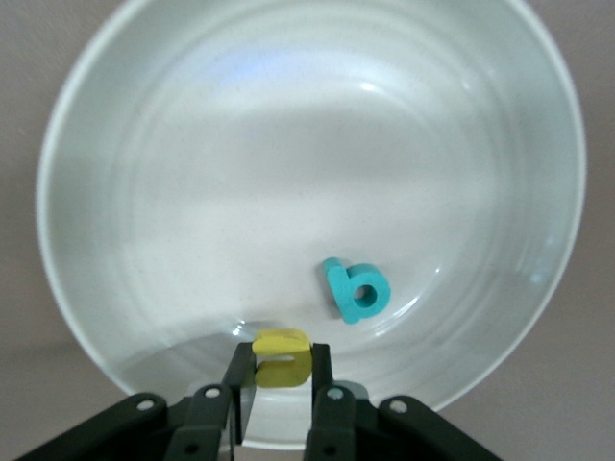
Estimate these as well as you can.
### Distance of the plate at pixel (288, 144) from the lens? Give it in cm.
14.1

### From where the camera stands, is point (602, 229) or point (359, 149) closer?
point (359, 149)

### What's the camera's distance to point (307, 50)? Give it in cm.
12.8

